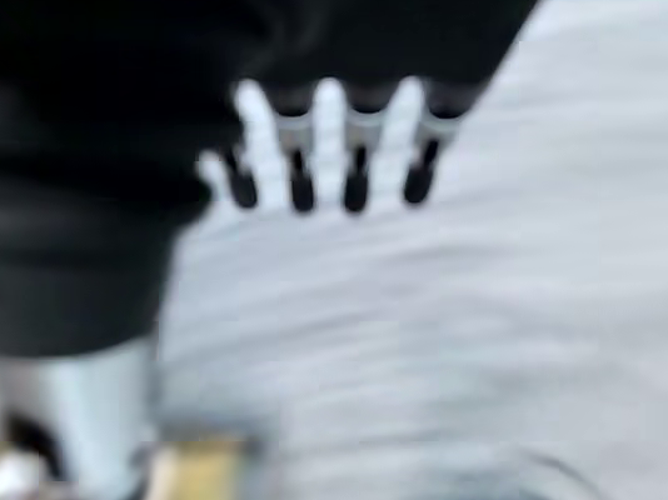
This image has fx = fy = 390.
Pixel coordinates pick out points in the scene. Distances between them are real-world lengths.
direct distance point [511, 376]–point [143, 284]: 69.7 centimeters.
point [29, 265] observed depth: 8.9 centimeters.
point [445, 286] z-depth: 80.5 centimeters.
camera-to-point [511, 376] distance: 66.9 centimeters.
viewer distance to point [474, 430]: 64.6 centimeters.
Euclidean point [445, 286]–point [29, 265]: 77.9 centimeters.
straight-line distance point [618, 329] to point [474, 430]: 29.6 centimeters.
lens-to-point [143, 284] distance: 11.5 centimeters.
